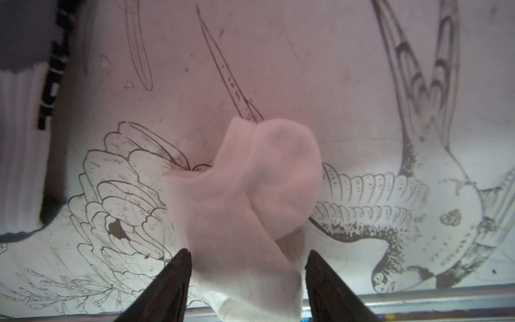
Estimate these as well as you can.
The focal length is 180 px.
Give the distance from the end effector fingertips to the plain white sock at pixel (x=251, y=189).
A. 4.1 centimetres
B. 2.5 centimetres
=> A
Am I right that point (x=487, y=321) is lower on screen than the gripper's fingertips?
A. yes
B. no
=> A
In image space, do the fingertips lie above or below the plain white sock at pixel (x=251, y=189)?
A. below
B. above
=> A
